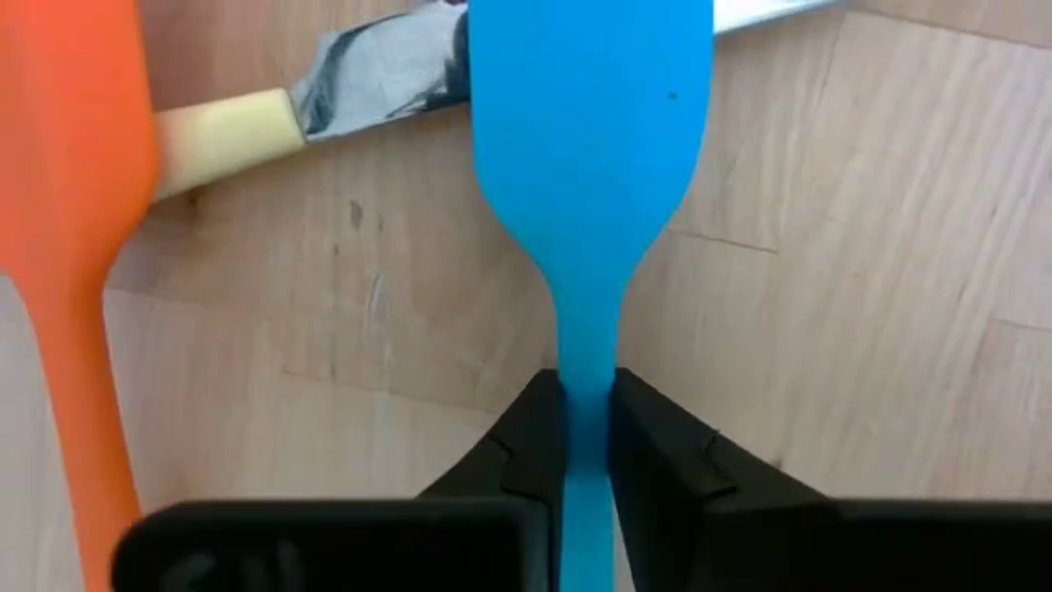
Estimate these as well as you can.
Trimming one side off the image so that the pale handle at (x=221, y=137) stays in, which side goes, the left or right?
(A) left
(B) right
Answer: B
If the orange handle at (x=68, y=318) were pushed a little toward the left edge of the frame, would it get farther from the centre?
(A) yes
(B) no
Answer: A
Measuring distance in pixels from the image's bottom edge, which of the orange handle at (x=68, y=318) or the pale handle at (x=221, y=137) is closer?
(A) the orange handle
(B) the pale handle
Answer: A
